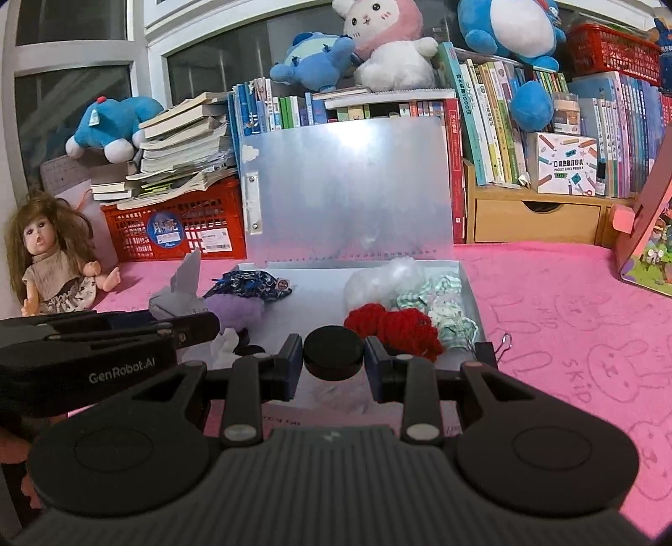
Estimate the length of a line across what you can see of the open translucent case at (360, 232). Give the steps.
True size ~ 31.5 cm
Edge pixels: (245, 238), (451, 229)
Size in pixels = sqrt((451 - 245)**2 + (238 - 229)**2) = 206 px
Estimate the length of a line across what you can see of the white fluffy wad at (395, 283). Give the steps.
True size ~ 8.7 cm
Edge pixels: (343, 299), (425, 274)
Size in pixels = sqrt((425 - 343)**2 + (299 - 274)**2) = 86 px
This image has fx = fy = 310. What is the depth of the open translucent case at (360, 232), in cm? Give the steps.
Depth = focal length * true size / size in pixels = 310 * 31.5 / 206 = 47.4 cm
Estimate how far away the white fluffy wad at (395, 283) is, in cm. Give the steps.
Depth = focal length * true size / size in pixels = 310 * 8.7 / 86 = 31.4 cm
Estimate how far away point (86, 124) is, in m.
0.432
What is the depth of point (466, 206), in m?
0.449
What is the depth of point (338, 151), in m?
0.453
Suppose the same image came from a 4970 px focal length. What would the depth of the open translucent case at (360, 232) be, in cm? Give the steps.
Depth = focal length * true size / size in pixels = 4970 * 31.5 / 206 = 760.0 cm
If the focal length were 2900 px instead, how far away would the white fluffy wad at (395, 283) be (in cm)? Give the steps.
Depth = focal length * true size / size in pixels = 2900 * 8.7 / 86 = 293.4 cm
